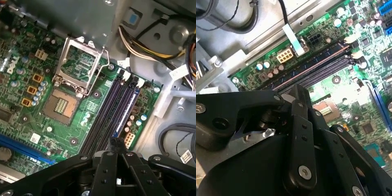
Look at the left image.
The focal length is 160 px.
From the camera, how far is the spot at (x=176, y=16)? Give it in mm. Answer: 226
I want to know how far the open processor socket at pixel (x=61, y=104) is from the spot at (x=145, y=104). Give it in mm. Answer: 119
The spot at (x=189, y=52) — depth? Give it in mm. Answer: 179
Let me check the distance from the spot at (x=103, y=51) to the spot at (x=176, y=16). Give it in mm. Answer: 124
